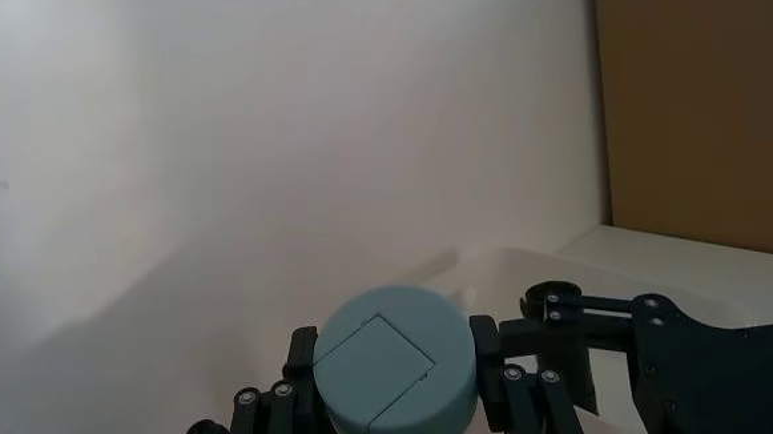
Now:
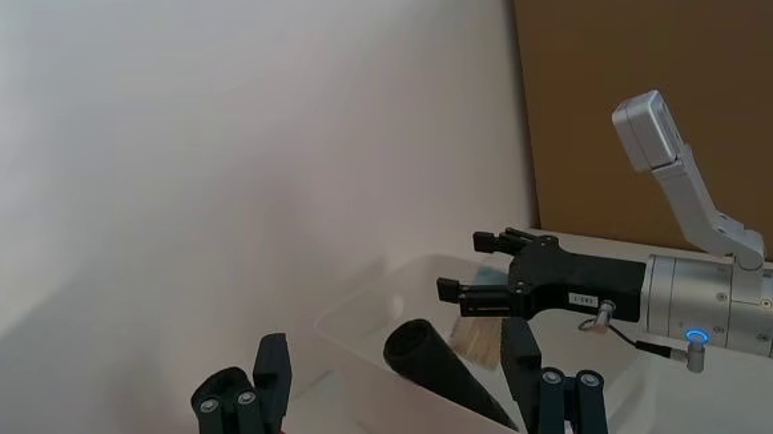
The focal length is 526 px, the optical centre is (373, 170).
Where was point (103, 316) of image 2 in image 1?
[197, 289]
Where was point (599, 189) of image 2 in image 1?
[680, 188]
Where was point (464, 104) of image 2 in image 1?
[541, 97]
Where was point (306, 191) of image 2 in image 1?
[384, 179]
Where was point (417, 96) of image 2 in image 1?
[494, 88]
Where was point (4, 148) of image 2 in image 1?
[118, 130]
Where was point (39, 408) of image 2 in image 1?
[141, 369]
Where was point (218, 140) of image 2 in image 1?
[304, 127]
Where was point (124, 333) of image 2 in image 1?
[215, 306]
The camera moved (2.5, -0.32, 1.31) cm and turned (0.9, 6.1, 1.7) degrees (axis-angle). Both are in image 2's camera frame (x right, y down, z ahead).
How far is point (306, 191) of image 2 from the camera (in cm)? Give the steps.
In image 1: (384, 179)
Lens distortion: small
With the camera's turn undone = (384, 179) rotated by (-0.9, -6.1, -1.7) degrees = (328, 188)
Shift in x = 328 - 306 = 22 px
Pixels from centre = 328 - 373 = -45 px
Depth = (focal length * move right - pixels from centre * move ahead) / shift = (526 * 2.5 - (-45) * 1.31) / 22 = (1315 - (-58.95)) / 22 = 1373.95 / 22 = 62.5 cm
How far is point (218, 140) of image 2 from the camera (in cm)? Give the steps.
In image 1: (304, 127)
Lens distortion: small
With the camera's turn undone = (304, 127) rotated by (-0.9, -6.1, -1.7) degrees = (245, 137)
Shift in x = 245 - 218 = 27 px
Pixels from centre = 245 - 373 = -128 px
Depth = (focal length * move right - pixels from centre * move ahead) / shift = (526 * 2.5 - (-128) * 1.31) / 27 = (1315 - (-167.68)) / 27 = 1482.68 / 27 = 54.9 cm
